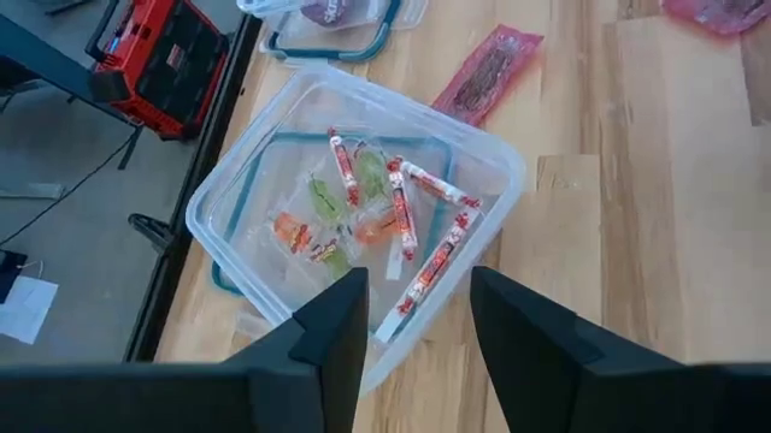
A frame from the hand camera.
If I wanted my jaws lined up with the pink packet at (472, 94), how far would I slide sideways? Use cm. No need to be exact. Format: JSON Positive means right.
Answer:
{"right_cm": 7}
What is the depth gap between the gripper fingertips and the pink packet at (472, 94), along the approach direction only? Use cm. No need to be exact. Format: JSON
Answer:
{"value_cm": 28}
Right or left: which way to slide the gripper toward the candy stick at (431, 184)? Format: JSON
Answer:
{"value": "right"}
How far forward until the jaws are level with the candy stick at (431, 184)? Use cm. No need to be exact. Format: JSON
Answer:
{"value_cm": 20}
